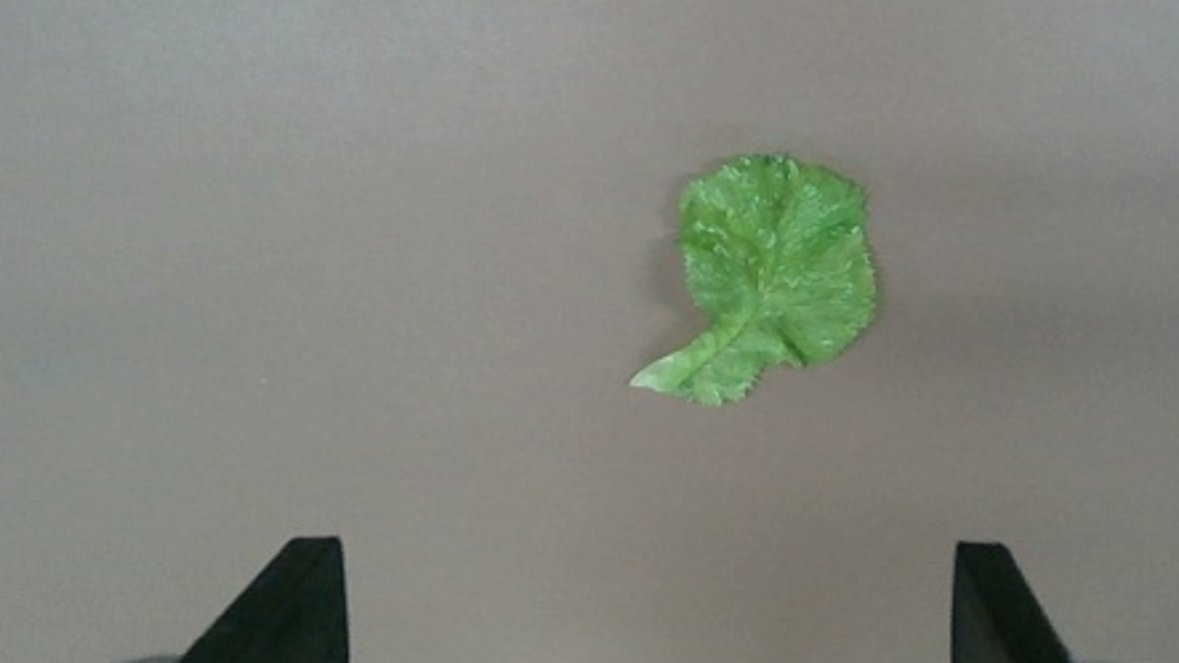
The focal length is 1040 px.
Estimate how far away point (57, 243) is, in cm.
59.4
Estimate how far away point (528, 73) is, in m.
0.589
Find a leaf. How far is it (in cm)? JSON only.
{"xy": [778, 267], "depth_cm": 59.3}
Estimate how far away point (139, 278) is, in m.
0.598
